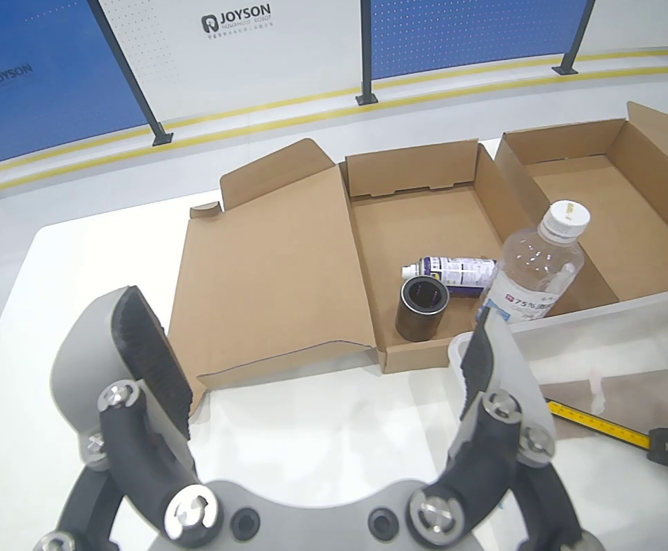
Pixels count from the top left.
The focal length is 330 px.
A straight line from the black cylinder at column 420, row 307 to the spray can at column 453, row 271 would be 8.7 cm long.
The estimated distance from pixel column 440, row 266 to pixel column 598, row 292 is 17.3 cm.
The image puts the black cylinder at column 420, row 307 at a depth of 35.1 cm.
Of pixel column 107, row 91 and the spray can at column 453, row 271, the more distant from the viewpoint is pixel column 107, row 91.
